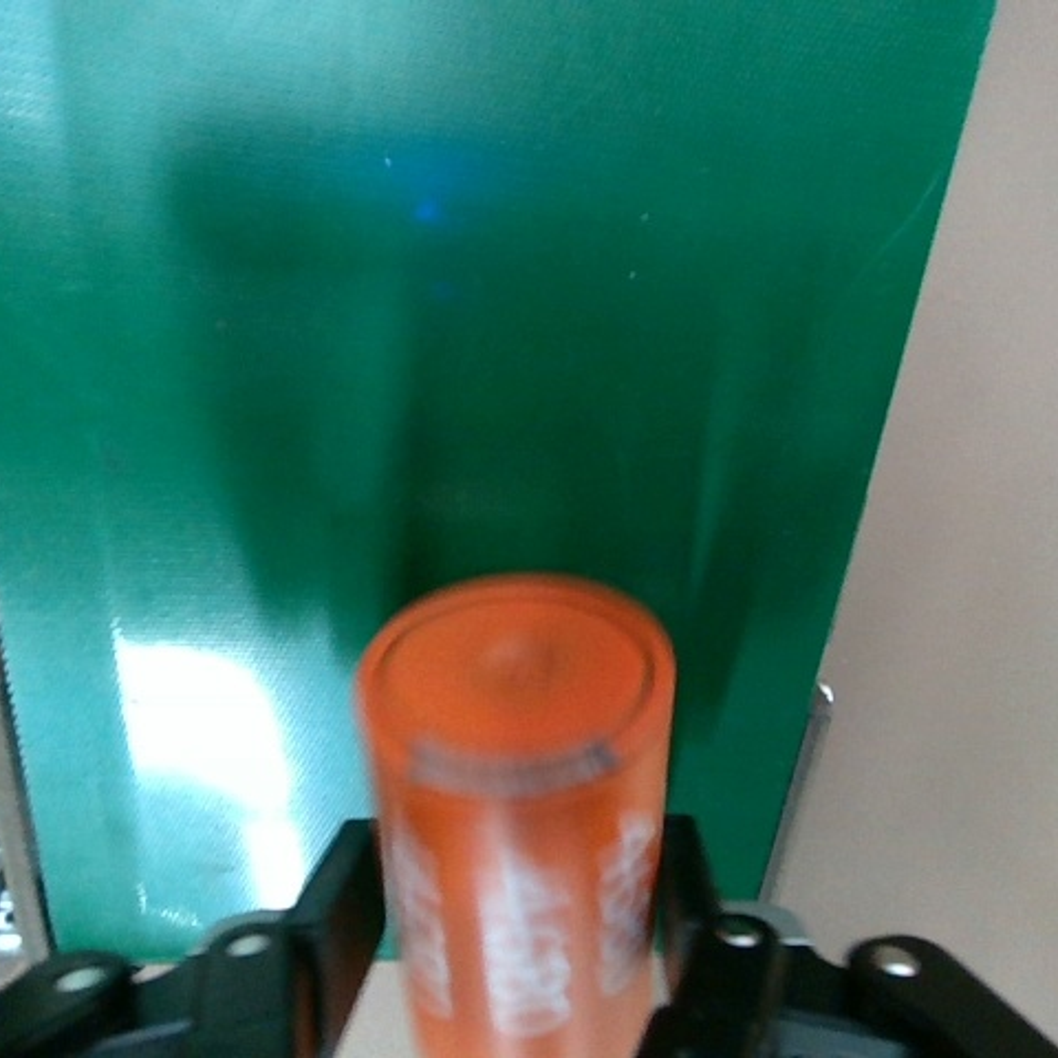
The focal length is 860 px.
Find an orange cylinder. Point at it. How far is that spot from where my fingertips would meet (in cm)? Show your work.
Where the fingertips would meet: pixel (522, 861), depth: about 16.4 cm
Orange cylinder: pixel (512, 693), depth: about 12.6 cm
Ahead = object depth - fingertip depth = 12.6 - 16.4 = -3.8 cm
Right of the fingertips: about 0.1 cm
Down from the fingertips: about -3.9 cm
Total distance = sqrt(ahead^2 + right^2 + down^2) = sqrt((-3.8)^2 + 0.1^2 + (-3.9)^2) = 5.4 cm
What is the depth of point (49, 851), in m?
0.166
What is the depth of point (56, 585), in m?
0.143
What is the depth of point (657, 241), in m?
0.131
